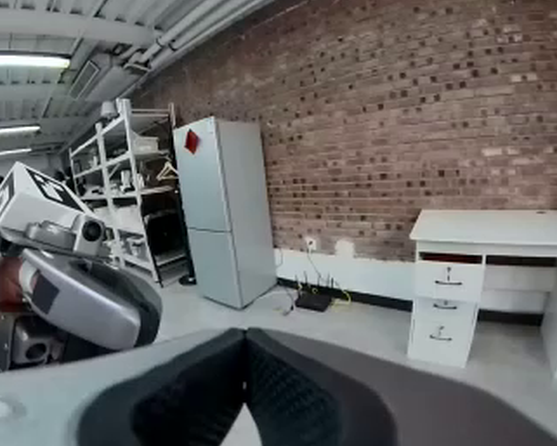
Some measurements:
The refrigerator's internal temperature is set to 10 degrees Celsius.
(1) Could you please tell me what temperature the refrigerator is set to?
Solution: The refrigerator is set to 10 degrees Celsius.
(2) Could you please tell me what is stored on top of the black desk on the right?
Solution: The desk on the right is actually white, and no items can be seen on the visible part of its top.
(3) From the camera's point of view, which is nearer: pixel (179, 316) or pixel (386, 124)? Tell me briefly.
Solution: It looks like pixel (386, 124) is nearer.
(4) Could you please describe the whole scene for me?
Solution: This is an indoor workspace with a ribbed ceiling, strip lights and a brick wall that is white along its lower part. A metal shelving unit and a tall fridge stand towards the left, while a white desk with drawers is on the right. Dark gripper fingers fill the bottom of the view, and a grey and white robotic device sits at the left edge.
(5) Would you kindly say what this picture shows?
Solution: It shows a room with a brick wall, a tall pale refrigerator, a shelving unit, a white desk with drawers, and robotic equipment in the foreground.
